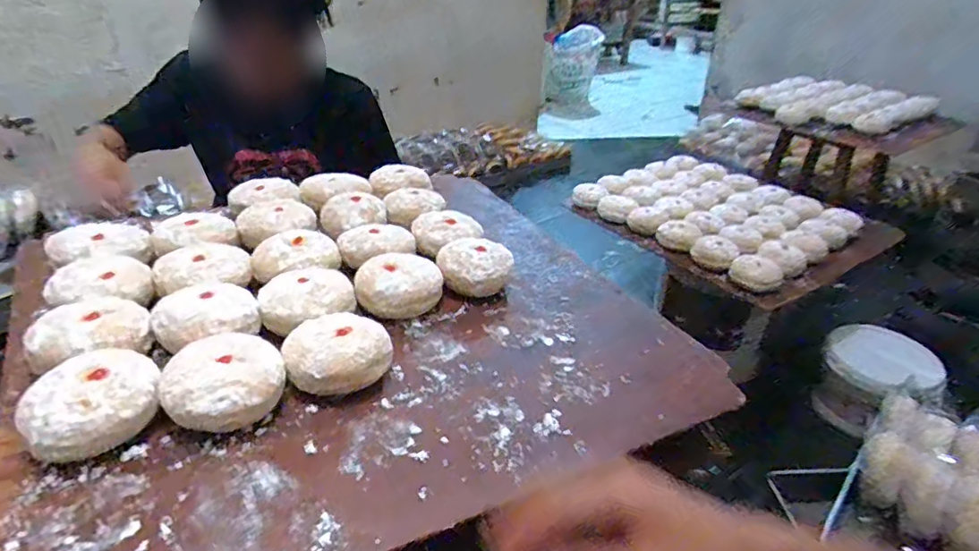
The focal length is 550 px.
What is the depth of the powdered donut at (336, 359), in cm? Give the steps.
Edge pixels: (280, 352), (393, 352)
Actual size ≈ 9.7 cm
Apparent size = 393 - 280 = 113 px
Distance from the camera = focal length × actual size / apparent size = 550 × 9.7 / 113 = 47.2 cm
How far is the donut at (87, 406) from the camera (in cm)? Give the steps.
Edge pixels: (24, 442), (160, 370)
Actual size ≈ 11.2 cm
Apparent size = √((160 - 24)² + (442 - 370)²) = 154 px
Distance from the camera = focal length × actual size / apparent size = 550 × 11.2 / 154 = 40.0 cm
